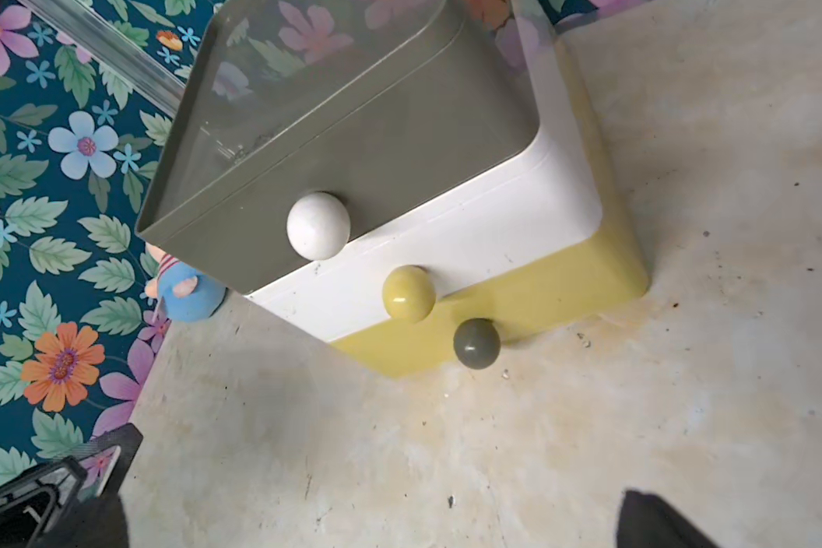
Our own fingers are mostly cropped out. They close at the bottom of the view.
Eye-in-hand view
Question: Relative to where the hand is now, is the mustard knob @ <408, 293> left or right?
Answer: right

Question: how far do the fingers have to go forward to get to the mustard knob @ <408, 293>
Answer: 6.5 in

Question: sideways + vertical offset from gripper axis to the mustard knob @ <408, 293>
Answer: right 1.0 in; down 2.4 in

